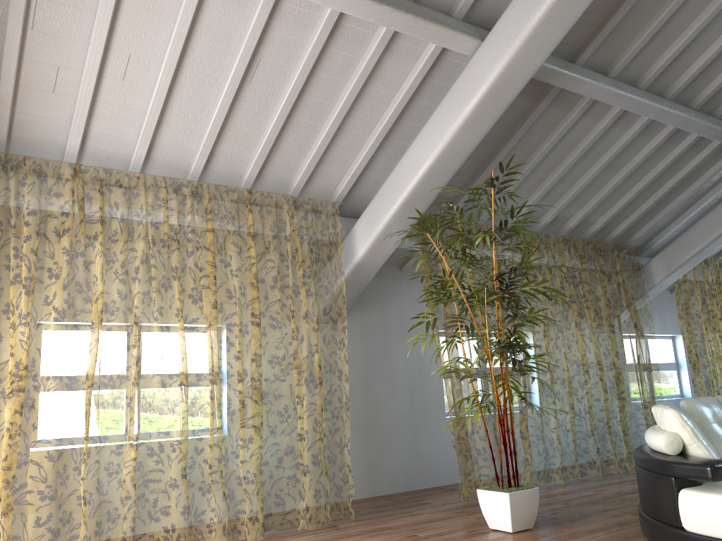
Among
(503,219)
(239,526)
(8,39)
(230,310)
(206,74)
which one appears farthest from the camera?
(230,310)

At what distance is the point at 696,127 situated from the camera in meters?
5.79

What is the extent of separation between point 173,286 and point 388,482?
21.5 feet

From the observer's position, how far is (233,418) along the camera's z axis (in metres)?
10.4

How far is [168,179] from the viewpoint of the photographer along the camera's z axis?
11427 millimetres

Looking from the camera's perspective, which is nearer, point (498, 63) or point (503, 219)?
point (498, 63)

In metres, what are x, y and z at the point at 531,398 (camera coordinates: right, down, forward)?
(2.73, 2.04, 9.97)

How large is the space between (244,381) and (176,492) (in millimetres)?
2053

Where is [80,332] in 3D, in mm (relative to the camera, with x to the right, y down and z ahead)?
(-5042, 1107, 11221)

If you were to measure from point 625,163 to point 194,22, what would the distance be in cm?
455

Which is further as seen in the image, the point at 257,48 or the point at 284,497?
the point at 284,497

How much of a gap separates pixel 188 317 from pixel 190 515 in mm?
3296

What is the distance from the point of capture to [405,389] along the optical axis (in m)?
6.41

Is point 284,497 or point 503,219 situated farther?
point 284,497

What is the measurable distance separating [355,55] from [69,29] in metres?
1.80

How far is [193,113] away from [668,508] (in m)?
3.80

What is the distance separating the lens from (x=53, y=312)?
34.8ft

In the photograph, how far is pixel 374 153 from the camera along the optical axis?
5186 mm

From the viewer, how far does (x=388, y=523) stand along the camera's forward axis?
4671mm

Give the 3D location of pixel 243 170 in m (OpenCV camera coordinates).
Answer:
(-0.92, -0.79, 4.90)

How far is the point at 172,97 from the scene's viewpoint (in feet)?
13.7

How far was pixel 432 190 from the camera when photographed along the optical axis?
4863 millimetres

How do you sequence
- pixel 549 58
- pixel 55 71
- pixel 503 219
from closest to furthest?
1. pixel 55 71
2. pixel 549 58
3. pixel 503 219
